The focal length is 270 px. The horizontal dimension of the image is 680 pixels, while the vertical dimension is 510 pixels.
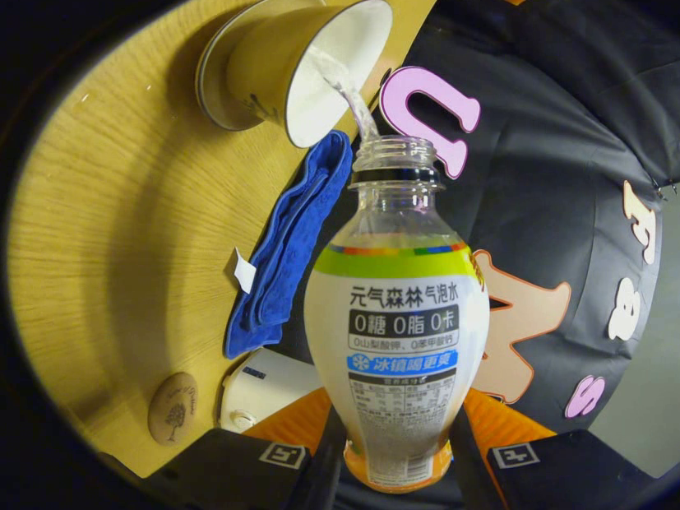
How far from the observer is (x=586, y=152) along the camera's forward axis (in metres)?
0.51

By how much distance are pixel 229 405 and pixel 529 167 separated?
2.881ft

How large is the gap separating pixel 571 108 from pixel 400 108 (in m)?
0.62

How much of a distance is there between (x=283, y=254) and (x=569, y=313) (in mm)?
705

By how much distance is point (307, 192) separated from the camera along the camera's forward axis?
34.1 cm

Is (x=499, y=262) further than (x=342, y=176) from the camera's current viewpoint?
Yes

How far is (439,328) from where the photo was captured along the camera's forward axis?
5.9 centimetres

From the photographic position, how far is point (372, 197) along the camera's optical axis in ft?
0.26

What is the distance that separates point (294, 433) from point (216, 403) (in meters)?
0.37

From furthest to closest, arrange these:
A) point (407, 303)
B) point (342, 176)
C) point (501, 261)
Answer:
point (501, 261)
point (342, 176)
point (407, 303)

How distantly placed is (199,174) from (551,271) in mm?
718

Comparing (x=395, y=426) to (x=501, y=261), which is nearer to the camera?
(x=395, y=426)

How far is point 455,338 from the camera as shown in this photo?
6.0 cm

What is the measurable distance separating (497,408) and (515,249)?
0.57m

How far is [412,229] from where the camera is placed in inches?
2.79

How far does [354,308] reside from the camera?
6.3 cm

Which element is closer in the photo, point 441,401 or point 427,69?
point 441,401

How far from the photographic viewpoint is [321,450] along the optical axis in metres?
0.07

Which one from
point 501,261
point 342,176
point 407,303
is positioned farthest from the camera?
point 501,261

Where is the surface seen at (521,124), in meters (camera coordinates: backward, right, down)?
(-0.547, 0.497, -0.451)

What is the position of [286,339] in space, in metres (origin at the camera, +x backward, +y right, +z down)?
(-0.558, -0.127, 0.209)

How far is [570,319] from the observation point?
1.574ft

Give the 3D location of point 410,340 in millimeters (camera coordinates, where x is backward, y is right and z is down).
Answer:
(-59, 16, 24)
